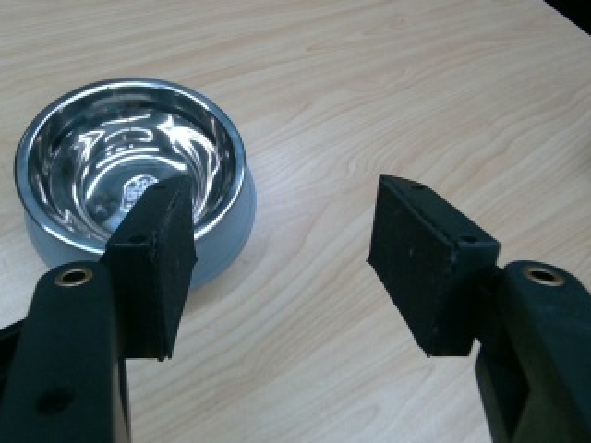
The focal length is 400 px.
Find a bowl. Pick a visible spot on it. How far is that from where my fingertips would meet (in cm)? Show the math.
Where the fingertips would meet: pixel (278, 204), depth: about 10.8 cm
Bowl: pixel (128, 133), depth: about 28.6 cm
Forward = object depth - fingertip depth = 28.6 - 10.8 = 17.8 cm
Right of the fingertips: about -9.9 cm
Down from the fingertips: about -5.8 cm
Distance = sqrt(forward^2 + right^2 + down^2) = sqrt(17.8^2 + (-9.9)^2 + (-5.8)^2) = 21.2 cm
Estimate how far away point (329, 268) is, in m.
0.286
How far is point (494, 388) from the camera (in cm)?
7.1
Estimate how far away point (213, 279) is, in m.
0.269
